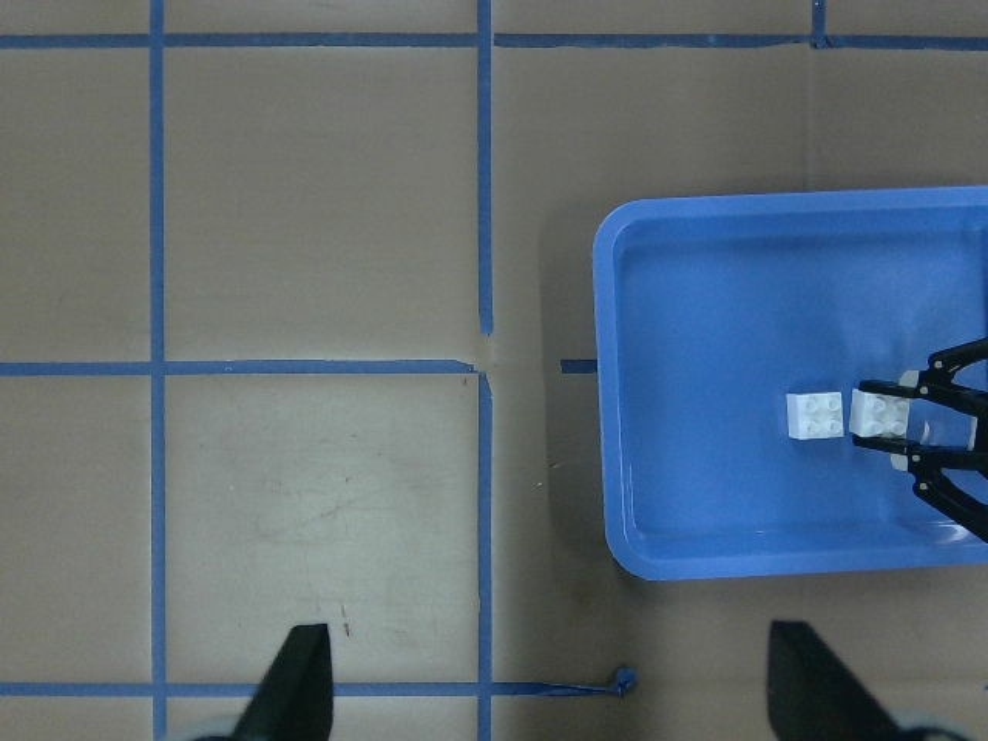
To aim at the tray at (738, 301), where should the TCP go, across and up or down?
(1) 16.2 centimeters to the left; 6.8 centimeters up
(2) 16.2 centimeters to the right; 6.8 centimeters down
(3) 16.2 centimeters to the left; 6.8 centimeters down
(4) 16.2 centimeters to the right; 6.8 centimeters up
(4)
Find: distance between gripper tips and the block at (814, 416).
(1) 40.8 centimeters
(2) 20.6 centimeters
(3) 10.4 centimeters
(4) 5.3 centimeters
(1)
